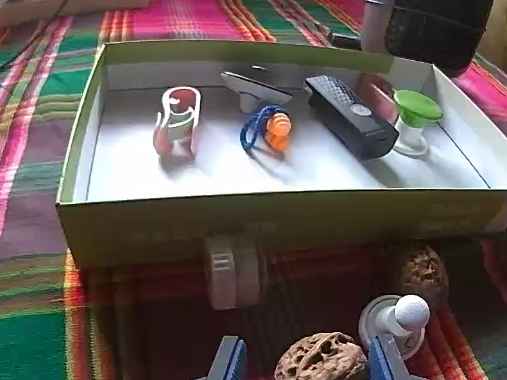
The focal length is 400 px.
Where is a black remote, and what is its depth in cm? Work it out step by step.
Location: (333, 100)
Opposite edges: (332, 132), (361, 100)
Apparent size = sqrt((361 - 332)^2 + (132 - 100)^2) = 43 px
Actual size: about 2.6 cm
Depth = focal length * actual size / apparent size = 400 * 2.6 / 43 = 24.2 cm
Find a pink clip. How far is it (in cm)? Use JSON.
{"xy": [176, 127], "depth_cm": 18.6}
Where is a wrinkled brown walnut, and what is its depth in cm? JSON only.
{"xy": [323, 372], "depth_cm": 11.3}
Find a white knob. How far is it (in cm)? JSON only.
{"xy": [411, 312], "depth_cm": 12.8}
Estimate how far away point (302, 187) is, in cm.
19.8
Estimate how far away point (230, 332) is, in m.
0.141
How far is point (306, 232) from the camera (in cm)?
16.1
